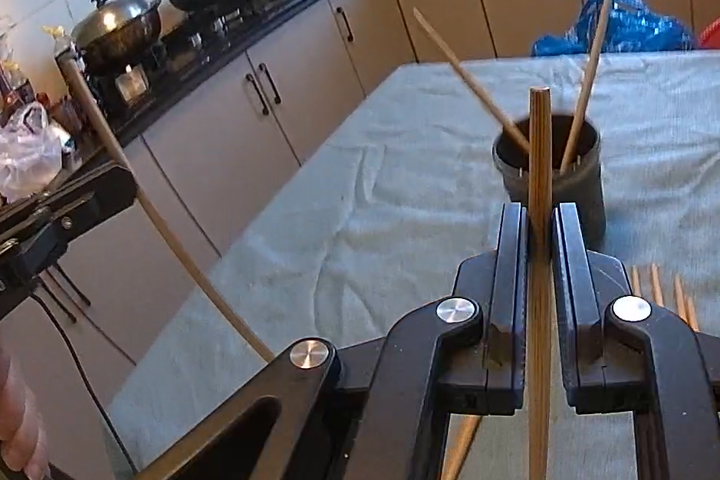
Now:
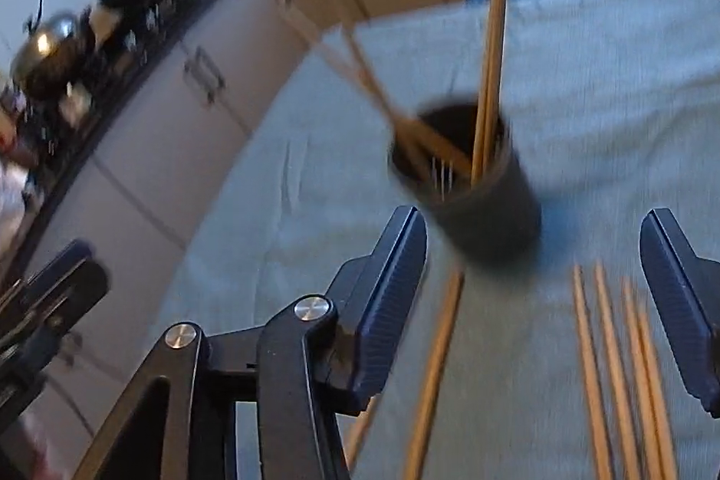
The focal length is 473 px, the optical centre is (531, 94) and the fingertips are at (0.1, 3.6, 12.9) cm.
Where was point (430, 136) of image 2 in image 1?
[525, 141]
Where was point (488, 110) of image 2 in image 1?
[579, 123]
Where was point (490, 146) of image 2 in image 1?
[575, 155]
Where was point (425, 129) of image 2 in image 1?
[520, 135]
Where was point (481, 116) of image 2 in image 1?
[575, 125]
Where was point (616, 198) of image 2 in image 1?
[671, 215]
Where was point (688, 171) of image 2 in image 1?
out of view
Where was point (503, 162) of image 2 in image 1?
[587, 168]
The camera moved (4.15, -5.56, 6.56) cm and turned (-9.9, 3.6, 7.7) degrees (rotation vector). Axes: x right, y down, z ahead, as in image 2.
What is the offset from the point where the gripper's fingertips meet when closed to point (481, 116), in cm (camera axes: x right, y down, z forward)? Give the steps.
Match in image 1: (575, 125)
Lens distortion: small
Corrected for the turn = (575, 125) rotated by (9.9, -3.6, -7.7) degrees = (544, 39)
Shift in y = 39 − 116 = -77 px
Pixels from centre = 39 − 94 = -55 px
Depth = (focal length × move down − pixels from centre × move ahead) / shift = (473 × (-5.56) − (-55) × 6.56) / (-77) = (-2629.88 − (-360.8)) / (-77) = -2269.08 / (-77) = 29.5 cm
Right of the camera = (x − centre x) × depth / focal length = (481 − 531) × 29.5 / 473 = -3.1 cm
Down from the camera = (y − centre y) × depth / focal length = (116 − 94) × 29.5 / 473 = 1.4 cm
Offset = (right, down, depth) − fingertips = (-3.1, 1.4, 29.5) − (0.1, 3.6, 12.9) = (-3.2, -2.2, 16.6) cm
If I closed now, would that point be between the fingertips? no
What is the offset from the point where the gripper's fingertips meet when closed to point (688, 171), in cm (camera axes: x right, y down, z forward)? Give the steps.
Match in image 1: out of view, so can't triangulate
Estimated depth ≈ 34.0 cm
Right of the camera ≈ 11.9 cm
Down from the camera ≈ 5.8 cm
Offset = (right, down, depth) − fingertips = (11.9, 5.8, 34.0) − (0.1, 3.6, 12.9) = (11.8, 2.2, 21.1) cm
If I closed now, would that point be between the fingertips? no
